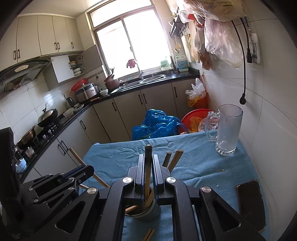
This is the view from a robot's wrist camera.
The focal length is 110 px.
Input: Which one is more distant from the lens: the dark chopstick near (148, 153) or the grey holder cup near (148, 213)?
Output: grey holder cup
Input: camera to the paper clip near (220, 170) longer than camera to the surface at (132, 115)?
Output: no
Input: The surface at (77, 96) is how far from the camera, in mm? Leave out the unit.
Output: 1382
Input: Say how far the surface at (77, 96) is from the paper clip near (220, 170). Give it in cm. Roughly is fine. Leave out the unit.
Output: 174
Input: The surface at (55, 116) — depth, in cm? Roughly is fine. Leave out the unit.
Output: 101
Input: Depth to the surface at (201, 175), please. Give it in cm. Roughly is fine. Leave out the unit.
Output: 28
